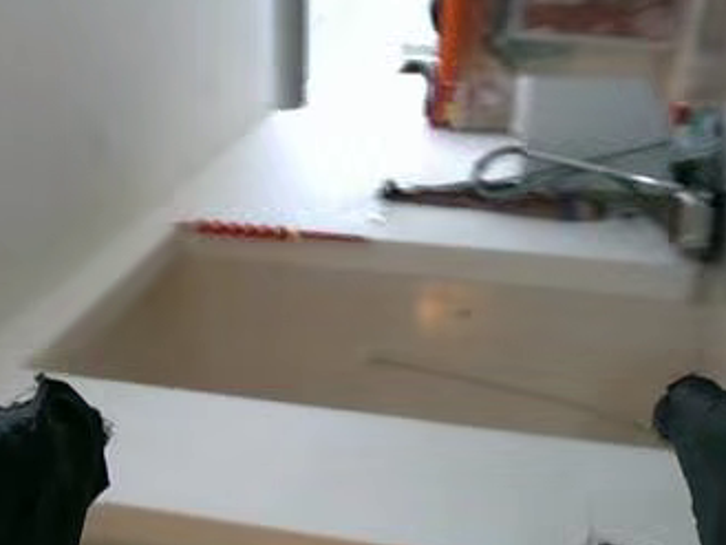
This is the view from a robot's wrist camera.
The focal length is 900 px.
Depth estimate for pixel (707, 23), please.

About 108.6 cm.

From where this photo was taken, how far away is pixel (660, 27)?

The depth is 113.2 cm.

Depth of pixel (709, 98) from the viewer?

I'd estimate 112.2 cm.

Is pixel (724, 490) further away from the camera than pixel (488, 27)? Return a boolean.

false

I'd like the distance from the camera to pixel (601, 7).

Somewhere near 113.1 cm.

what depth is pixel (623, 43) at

Around 114.6 cm.

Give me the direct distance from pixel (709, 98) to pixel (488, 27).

~28.2 cm

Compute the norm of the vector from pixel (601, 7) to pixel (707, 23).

Around 12.5 cm, point to point.

